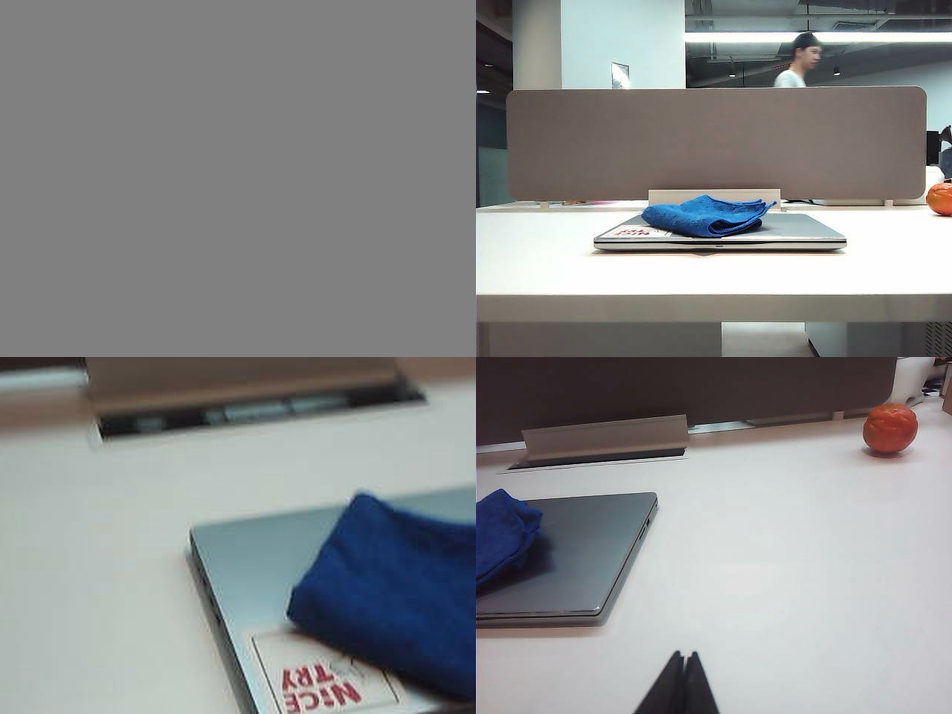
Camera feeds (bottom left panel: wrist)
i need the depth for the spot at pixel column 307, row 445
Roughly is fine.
73 centimeters
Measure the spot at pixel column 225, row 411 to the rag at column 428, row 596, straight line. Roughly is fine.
38 centimeters
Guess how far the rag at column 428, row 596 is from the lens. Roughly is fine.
49 centimeters
